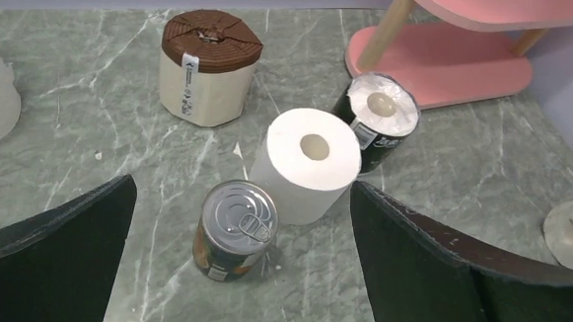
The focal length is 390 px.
(1) The gripper tips — how far from the black-printed roll at (381, 112)? Reply in plain English.
Solution: The straight-line distance between the gripper tips and the black-printed roll at (381, 112) is 37 cm.
(2) Please find the distance between the small metal can at (239, 222) and the gripper's fingertips. Reply in plain English.
Solution: The separation between the fingertips and the small metal can at (239, 222) measures 22 cm.
(3) Which way, and how far, should the hand shift sideways to be centered on the brown lid at (214, 36)? Reply in plain English.
Solution: The left/right gap between the gripper fingers and the brown lid at (214, 36) measures 5 cm left.
(4) What forward distance along the gripper's pointing direction separates the fingertips from the brown lid at (214, 36)? Reply in plain English.
Solution: In the gripper's forward direction, the gap from the tips to the brown lid at (214, 36) measures 32 cm.
